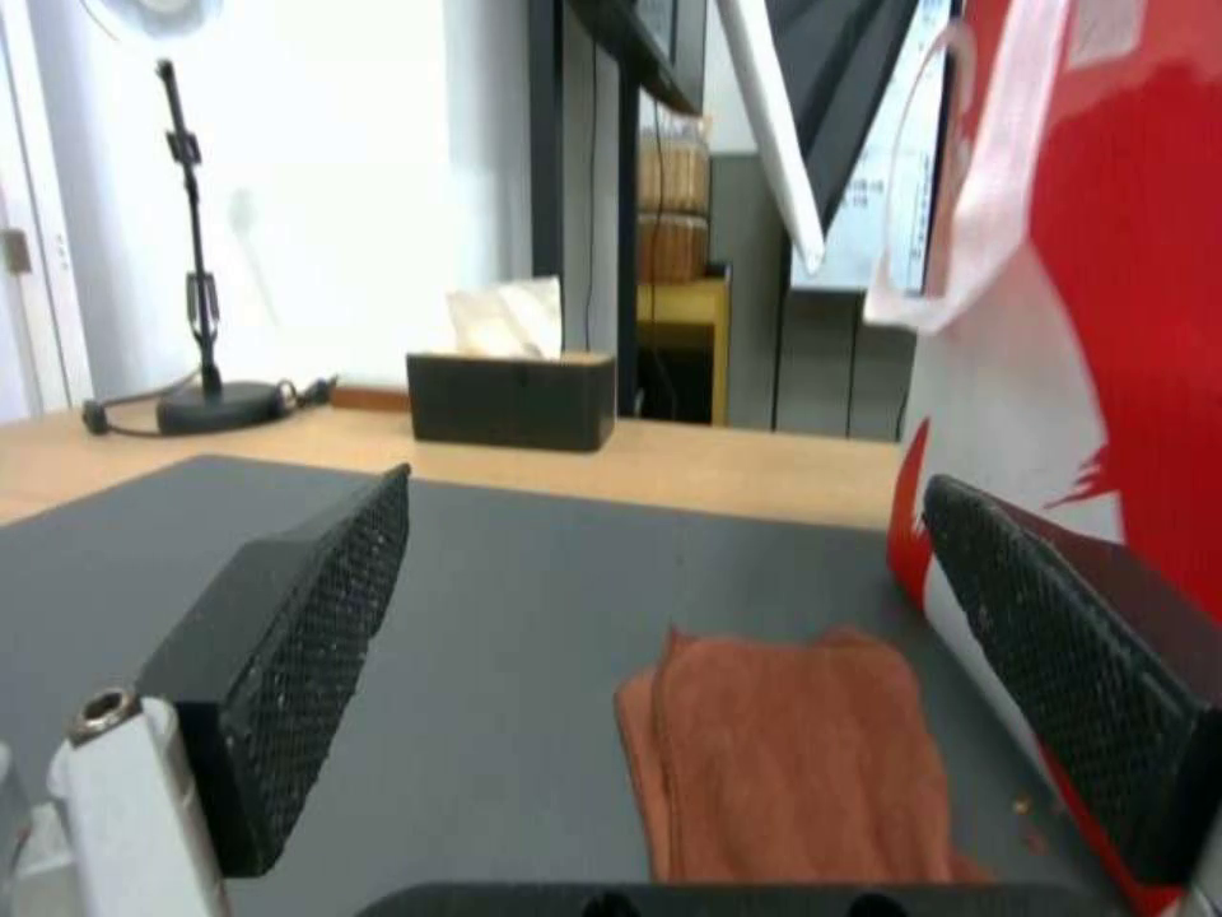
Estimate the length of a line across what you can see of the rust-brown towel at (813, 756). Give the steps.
Physical size ≈ 12.7 cm
Edges: (629, 761), (937, 754)
Size in the image = √((937 − 629)² + (761 − 754)²) = 308 px
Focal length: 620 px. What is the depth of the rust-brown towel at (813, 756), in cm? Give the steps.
Distance = focal length × physical size / size in the image = 620 × 12.7 / 308 = 25.6 cm
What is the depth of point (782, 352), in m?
2.587
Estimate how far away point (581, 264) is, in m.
1.106
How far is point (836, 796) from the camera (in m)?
0.232
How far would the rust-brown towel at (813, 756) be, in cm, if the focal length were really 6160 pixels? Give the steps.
Distance = focal length × physical size / size in the image = 6160 × 12.7 / 308 = 254.0 cm
